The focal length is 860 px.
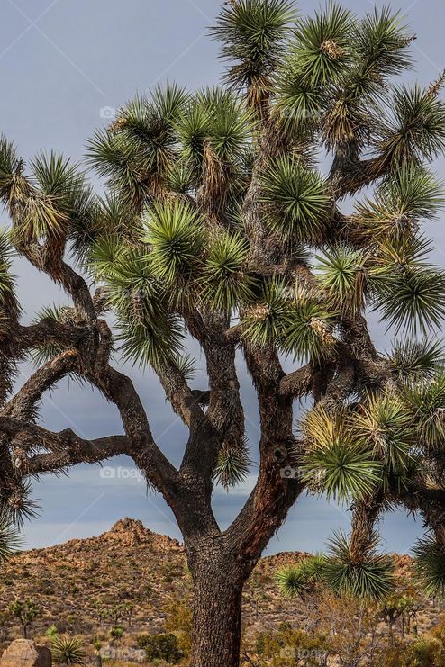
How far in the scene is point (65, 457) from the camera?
9744 millimetres

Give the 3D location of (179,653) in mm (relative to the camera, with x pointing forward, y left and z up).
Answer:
(19449, 999, -7432)

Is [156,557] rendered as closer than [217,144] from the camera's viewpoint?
No

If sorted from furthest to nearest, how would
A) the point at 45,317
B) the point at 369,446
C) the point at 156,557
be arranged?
the point at 156,557 → the point at 45,317 → the point at 369,446

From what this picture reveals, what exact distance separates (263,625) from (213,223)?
2123 cm

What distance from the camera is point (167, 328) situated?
9865mm

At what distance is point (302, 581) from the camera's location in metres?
11.8

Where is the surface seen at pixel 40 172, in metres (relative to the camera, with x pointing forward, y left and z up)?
(10.83, 2.21, 1.95)

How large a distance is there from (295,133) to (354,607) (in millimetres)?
6593

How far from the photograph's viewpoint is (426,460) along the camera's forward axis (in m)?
9.27

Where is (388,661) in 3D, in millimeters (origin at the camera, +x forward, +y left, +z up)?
(11586, -2313, -4548)

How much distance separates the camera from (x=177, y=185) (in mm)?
11265

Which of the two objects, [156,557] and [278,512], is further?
[156,557]

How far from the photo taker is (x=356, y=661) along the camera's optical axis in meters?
11.3

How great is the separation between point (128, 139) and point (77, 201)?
4.08 feet

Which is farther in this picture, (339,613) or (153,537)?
(153,537)

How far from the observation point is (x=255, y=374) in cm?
979

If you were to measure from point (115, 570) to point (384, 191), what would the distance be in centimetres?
3937

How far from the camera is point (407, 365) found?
33.5 ft

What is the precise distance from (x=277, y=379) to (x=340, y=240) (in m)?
1.95

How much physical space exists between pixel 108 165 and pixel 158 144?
28.7 inches

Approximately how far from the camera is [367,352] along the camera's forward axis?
9.73m

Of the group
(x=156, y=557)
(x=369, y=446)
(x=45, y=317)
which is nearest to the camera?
(x=369, y=446)
